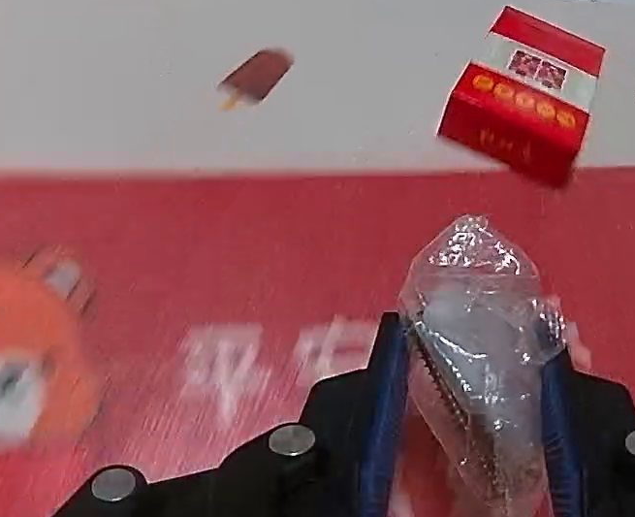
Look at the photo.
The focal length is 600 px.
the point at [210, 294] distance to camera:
18.9 centimeters
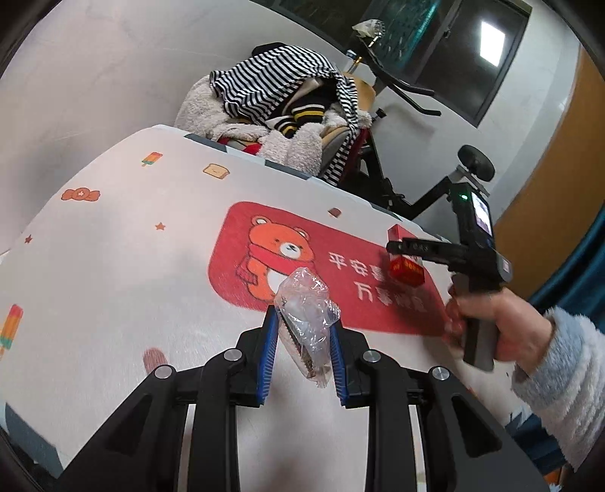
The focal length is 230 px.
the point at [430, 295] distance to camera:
36.2 centimeters
